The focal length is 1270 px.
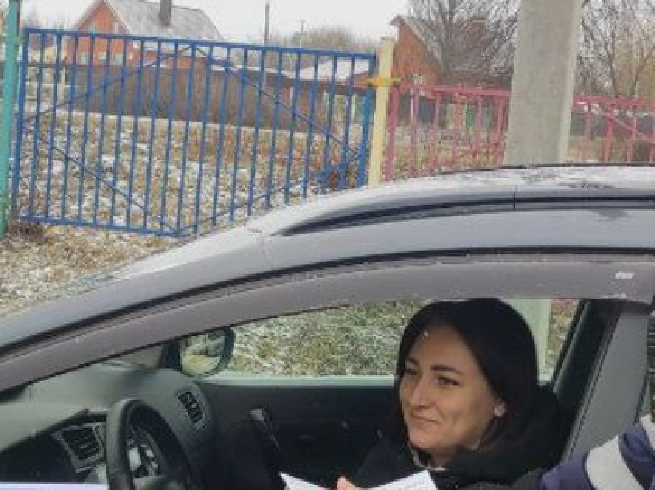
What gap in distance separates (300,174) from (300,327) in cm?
1073

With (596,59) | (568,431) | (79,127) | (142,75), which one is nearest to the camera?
(568,431)

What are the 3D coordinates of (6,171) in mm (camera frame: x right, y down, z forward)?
(-3197, -731, 12734)

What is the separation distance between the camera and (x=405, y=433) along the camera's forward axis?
2.72 meters

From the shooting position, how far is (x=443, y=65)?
112ft

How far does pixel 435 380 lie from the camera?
8.43 ft

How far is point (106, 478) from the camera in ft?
7.79

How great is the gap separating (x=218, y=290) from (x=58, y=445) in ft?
2.25

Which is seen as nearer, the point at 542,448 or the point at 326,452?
the point at 542,448

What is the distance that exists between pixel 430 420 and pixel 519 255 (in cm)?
64

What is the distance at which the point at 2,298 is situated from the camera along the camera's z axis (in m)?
10.9

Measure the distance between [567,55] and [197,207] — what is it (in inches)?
293

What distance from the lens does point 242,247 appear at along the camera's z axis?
86.6 inches

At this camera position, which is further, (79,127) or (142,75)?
(79,127)

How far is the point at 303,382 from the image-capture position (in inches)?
135

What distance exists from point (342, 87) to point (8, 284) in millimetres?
3634

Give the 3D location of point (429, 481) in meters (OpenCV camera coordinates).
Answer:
(0.18, 0.41, 2.20)

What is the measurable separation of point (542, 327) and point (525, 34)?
8.88 feet

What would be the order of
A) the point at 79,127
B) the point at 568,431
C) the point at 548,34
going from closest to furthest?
the point at 568,431 → the point at 548,34 → the point at 79,127

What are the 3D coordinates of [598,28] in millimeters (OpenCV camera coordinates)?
(6095, -4856, 28917)

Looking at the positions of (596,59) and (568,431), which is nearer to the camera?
(568,431)

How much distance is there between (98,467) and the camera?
8.35 ft

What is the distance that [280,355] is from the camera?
9.94ft
